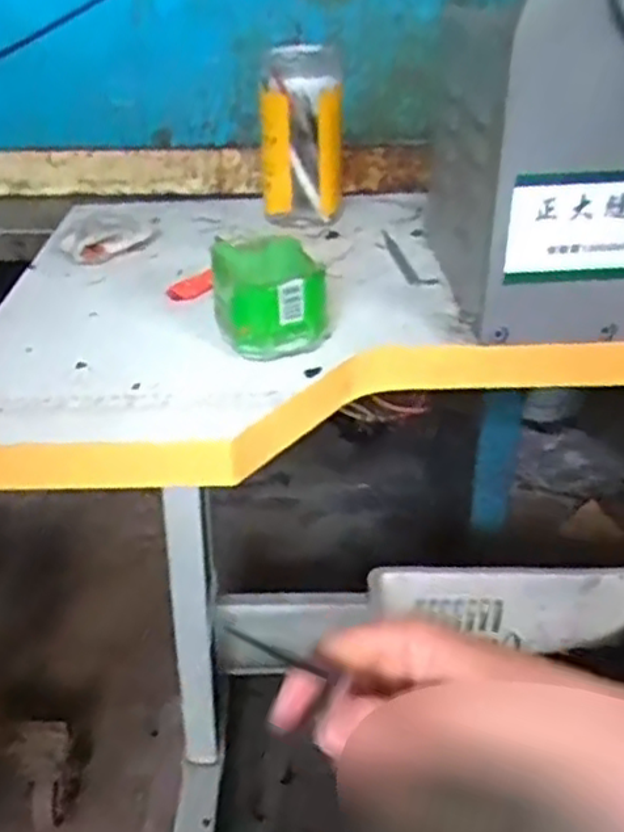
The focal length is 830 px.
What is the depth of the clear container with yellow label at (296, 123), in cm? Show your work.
Edge pixels: (300, 43), (300, 221)
Real size ~ 18.4 cm
Apparent size = 221 - 43 = 178 px
Distance from the camera = focal length * real size / apparent size = 830 * 18.4 / 178 = 85.8 cm
